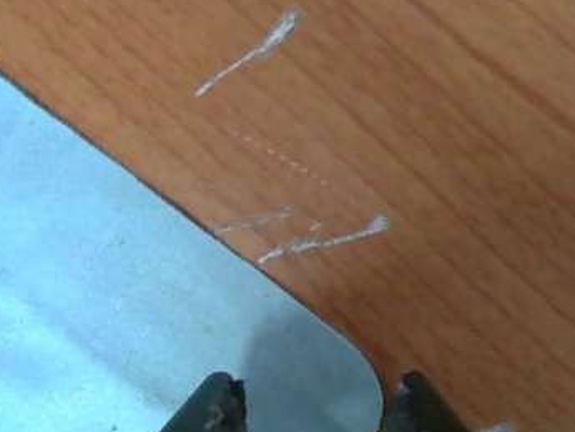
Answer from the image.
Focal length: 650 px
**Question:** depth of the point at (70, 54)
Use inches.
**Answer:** 4.0

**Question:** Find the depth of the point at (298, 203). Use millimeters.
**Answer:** 98

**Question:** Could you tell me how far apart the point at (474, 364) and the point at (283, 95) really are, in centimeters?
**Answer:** 4.9

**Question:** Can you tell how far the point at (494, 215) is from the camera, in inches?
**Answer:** 3.6

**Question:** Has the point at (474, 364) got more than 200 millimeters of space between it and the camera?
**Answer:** no

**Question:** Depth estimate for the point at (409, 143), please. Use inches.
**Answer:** 3.7

